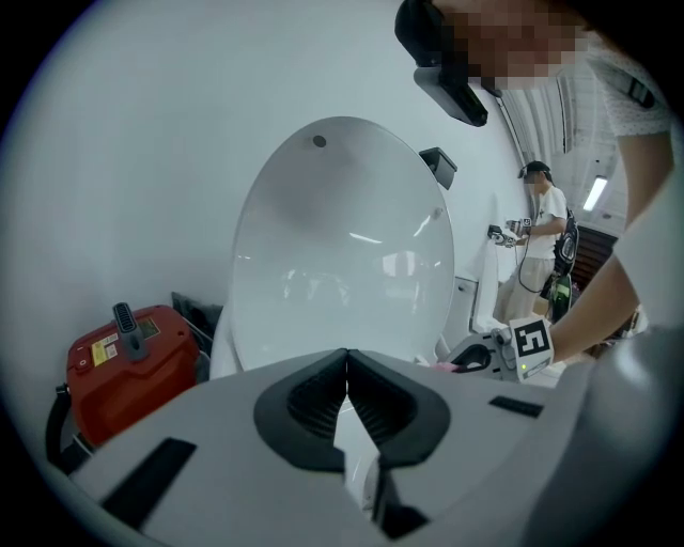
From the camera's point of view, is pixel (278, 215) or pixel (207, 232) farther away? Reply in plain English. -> The farther one is pixel (207, 232).
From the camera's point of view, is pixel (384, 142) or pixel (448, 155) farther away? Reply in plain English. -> The farther one is pixel (448, 155).
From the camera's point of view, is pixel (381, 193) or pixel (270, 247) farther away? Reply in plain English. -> The farther one is pixel (381, 193).
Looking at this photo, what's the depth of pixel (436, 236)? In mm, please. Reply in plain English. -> Depth: 281 millimeters.
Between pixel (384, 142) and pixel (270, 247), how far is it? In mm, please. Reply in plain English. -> Approximately 221 millimeters.
